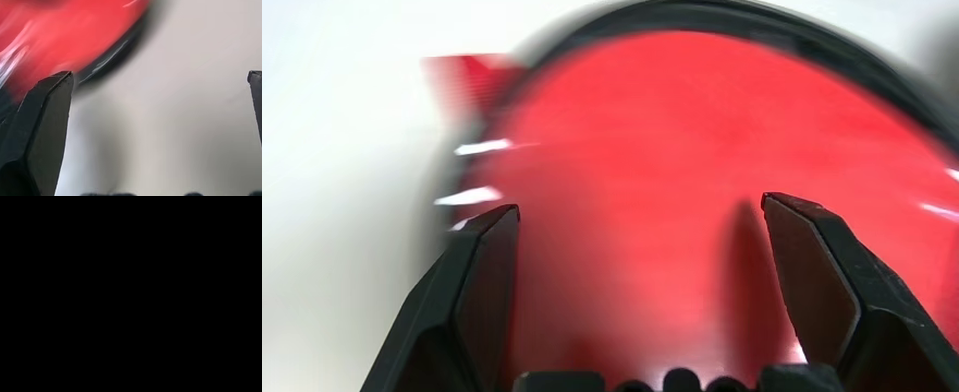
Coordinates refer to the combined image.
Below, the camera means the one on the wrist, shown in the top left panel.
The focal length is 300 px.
Q: Is the gap between the camera and the case at pixel (42, 11) smaller than 20 in?
A: Yes
Q: Is the gap between the camera and the point at (178, 87) smaller than 5 in?
A: No
Q: Is the gap between the camera and the point at (117, 170) smaller than 5 in?
A: No
Q: Is the gap between the camera and the point at (193, 140) smaller than 20 in?
A: Yes
Q: Is the gap between the camera and the point at (88, 32) smaller than 30 in?
A: Yes
Q: Is the gap between the camera and the point at (177, 154) smaller than 15 in?
A: Yes
Q: Depth reading at the point at (20, 65)? Give it in inches.
A: 11
Q: what is distance of the point at (184, 136) to the camera
Give it in inches.
A: 10
